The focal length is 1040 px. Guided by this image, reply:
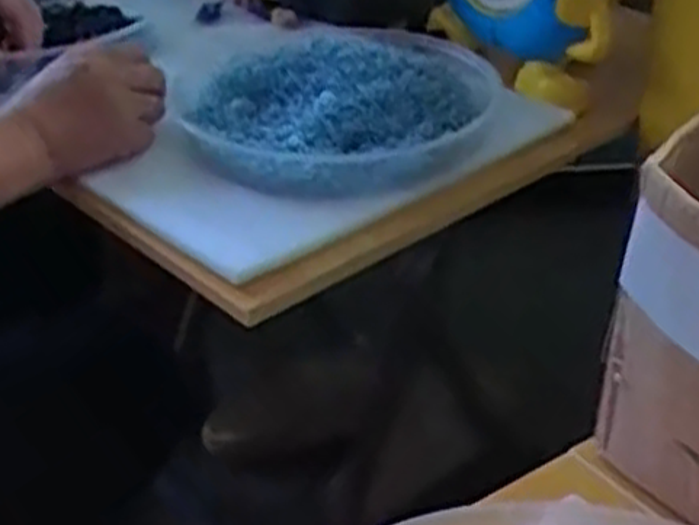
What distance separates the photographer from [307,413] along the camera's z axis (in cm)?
117.5

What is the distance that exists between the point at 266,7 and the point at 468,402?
0.439 metres

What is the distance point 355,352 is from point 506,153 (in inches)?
18.37

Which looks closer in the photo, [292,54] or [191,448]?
[292,54]

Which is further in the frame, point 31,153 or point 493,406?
point 493,406

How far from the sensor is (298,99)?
0.739m

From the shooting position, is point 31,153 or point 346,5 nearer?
point 31,153

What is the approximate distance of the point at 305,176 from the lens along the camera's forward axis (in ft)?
2.191

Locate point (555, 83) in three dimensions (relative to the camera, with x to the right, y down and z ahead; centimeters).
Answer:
(15.8, -13.7, 79.0)

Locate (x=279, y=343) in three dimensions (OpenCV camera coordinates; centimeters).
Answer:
(-8.2, 9.6, 122.9)

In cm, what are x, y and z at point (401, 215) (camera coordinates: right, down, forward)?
(3.3, -3.0, 66.0)

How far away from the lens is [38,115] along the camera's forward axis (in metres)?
0.683

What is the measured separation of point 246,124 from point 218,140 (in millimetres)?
38

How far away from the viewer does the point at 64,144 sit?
699mm

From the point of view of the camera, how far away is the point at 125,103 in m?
0.716

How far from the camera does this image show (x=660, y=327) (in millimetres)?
389

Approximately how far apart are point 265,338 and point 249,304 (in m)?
0.619

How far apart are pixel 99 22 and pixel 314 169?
1.084 feet

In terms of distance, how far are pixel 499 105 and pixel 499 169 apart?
46 millimetres

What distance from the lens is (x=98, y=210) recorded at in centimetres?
57.9

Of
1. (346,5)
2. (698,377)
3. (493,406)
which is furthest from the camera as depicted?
(493,406)

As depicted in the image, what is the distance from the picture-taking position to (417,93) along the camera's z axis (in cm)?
72.5

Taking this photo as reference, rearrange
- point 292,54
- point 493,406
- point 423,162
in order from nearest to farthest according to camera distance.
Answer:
1. point 423,162
2. point 292,54
3. point 493,406
